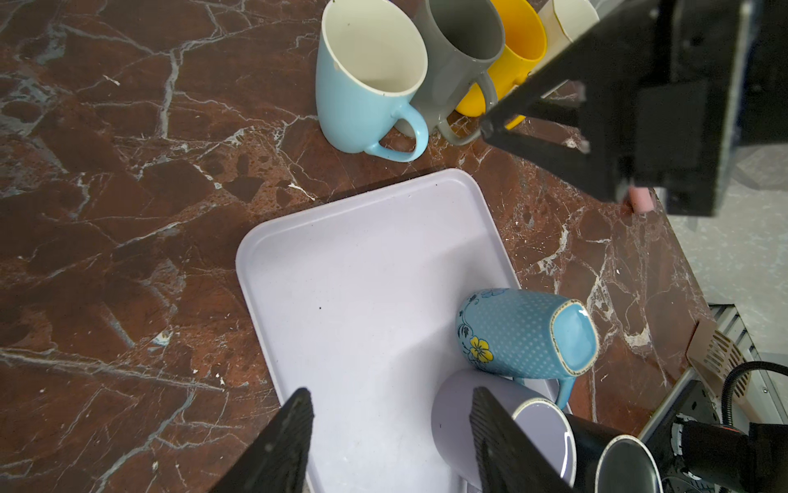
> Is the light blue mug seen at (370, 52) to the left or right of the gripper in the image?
left
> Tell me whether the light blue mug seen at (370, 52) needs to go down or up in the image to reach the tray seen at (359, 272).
down
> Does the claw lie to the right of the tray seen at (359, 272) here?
yes
